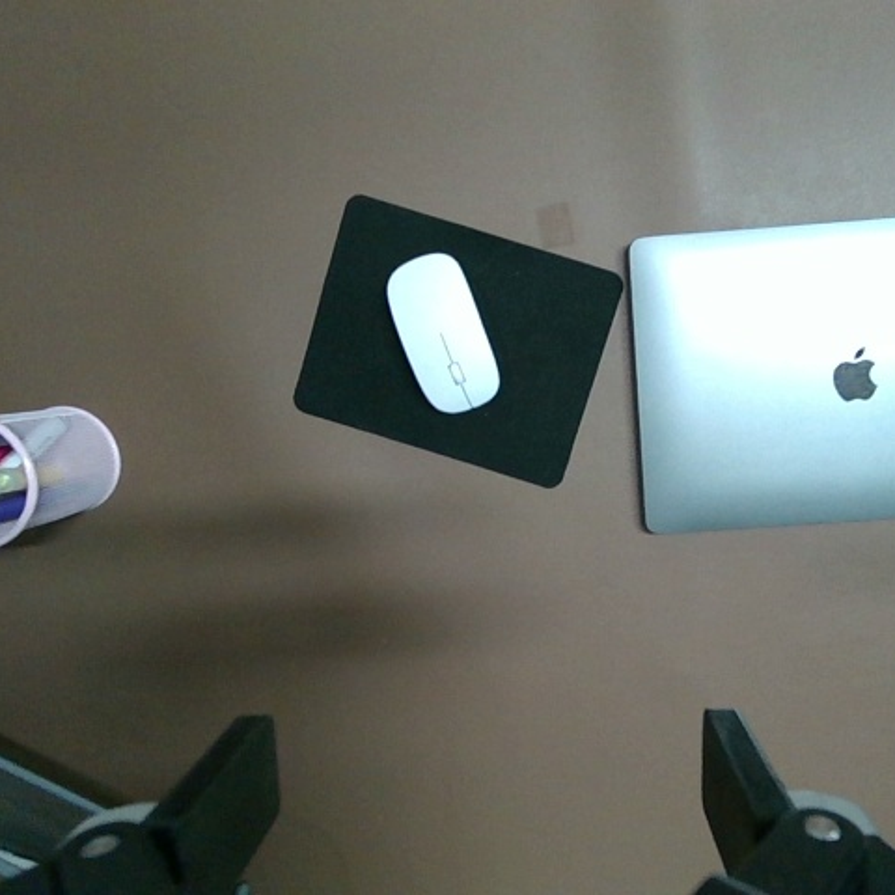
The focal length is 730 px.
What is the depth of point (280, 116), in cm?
50.5
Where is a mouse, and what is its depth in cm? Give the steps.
Pixel: (431, 302)
Endpoints: (415, 258), (469, 409)
Apparent size = √((469 − 415)² + (409 − 258)²) = 160 px
True size ≈ 11.1 cm
Distance from the camera = focal length × true size ÷ apparent size = 730 × 11.1 ÷ 160 = 50.6 cm
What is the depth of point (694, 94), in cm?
49.4
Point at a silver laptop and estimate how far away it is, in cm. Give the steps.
Pixel: (854, 371)
Endpoints: (847, 221), (867, 519)
Apparent size = √((867 − 847)² + (519 − 221)²) = 299 px
True size ≈ 21.0 cm
Distance from the camera = focal length × true size ÷ apparent size = 730 × 21.0 ÷ 299 = 51.3 cm
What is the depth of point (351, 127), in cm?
50.5
